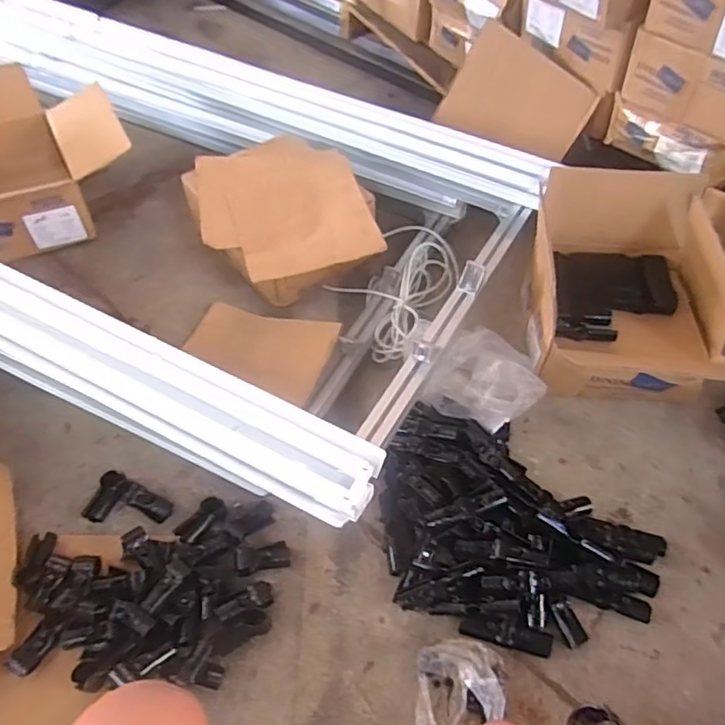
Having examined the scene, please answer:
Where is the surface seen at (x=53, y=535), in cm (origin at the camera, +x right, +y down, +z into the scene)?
(-46.3, 26.4, 88.9)

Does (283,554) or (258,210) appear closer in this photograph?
(283,554)

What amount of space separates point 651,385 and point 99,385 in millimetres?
901

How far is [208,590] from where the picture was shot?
820 mm

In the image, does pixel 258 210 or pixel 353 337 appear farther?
pixel 258 210

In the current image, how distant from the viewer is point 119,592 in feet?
2.66

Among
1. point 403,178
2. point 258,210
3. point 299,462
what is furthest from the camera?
point 403,178

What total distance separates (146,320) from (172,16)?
1.51 meters

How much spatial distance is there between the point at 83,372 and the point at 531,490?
713 millimetres

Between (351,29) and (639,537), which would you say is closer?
(639,537)

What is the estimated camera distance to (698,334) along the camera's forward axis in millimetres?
1029

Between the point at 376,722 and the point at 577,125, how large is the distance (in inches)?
49.51

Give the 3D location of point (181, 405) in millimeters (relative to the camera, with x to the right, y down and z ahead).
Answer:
(-257, 66, 856)

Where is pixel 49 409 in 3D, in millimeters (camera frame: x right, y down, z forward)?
(-542, 88, 1053)

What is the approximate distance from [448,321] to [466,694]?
0.57 meters

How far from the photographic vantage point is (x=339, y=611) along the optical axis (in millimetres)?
811

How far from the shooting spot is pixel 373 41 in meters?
1.76

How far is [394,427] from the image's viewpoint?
86.2 centimetres

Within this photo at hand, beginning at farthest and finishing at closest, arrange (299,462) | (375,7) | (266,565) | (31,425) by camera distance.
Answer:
(375,7) → (31,425) → (266,565) → (299,462)

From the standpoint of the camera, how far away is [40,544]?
853 millimetres

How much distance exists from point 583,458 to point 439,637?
396 millimetres

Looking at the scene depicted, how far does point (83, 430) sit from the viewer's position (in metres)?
1.02

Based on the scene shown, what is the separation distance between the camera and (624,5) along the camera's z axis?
1.20 m
